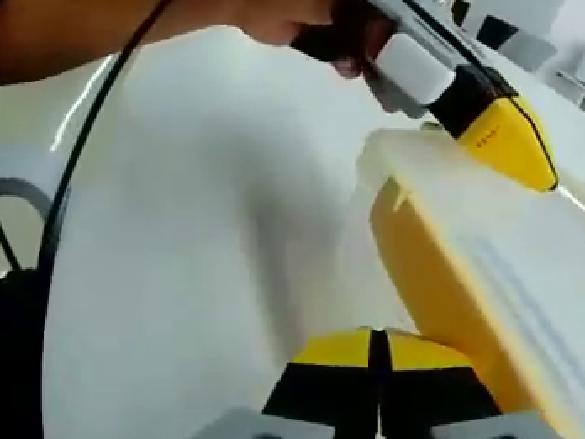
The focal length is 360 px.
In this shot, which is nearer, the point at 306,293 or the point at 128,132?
the point at 306,293

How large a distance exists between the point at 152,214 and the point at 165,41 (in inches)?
12.02

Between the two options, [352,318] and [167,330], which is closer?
[167,330]

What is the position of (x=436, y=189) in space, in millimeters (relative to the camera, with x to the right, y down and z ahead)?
(54, -11, 125)

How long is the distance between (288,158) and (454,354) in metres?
0.197

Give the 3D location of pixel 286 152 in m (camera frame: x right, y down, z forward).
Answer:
(-0.005, -0.051, 0.268)

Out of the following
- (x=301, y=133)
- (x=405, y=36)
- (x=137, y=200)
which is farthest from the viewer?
(x=301, y=133)

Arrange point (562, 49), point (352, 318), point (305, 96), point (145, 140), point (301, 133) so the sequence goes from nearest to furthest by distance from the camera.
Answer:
point (352, 318) → point (145, 140) → point (301, 133) → point (305, 96) → point (562, 49)

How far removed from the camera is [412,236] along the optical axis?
11.6cm

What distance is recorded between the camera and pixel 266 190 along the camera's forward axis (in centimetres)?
23.0

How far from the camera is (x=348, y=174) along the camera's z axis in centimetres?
26.4

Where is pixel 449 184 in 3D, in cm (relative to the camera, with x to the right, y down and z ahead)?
(6.1, -1.3, 12.9)

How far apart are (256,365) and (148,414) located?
0.053 m

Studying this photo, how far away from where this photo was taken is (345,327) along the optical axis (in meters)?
0.167

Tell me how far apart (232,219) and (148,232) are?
1.98 inches

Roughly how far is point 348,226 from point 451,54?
122mm

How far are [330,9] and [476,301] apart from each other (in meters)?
0.148

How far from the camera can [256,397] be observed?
13.4 cm

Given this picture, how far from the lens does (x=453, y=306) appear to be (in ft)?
0.318

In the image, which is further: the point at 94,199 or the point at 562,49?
the point at 562,49

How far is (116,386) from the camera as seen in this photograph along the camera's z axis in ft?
0.402

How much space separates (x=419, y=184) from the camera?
0.413 ft

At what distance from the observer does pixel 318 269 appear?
191 millimetres
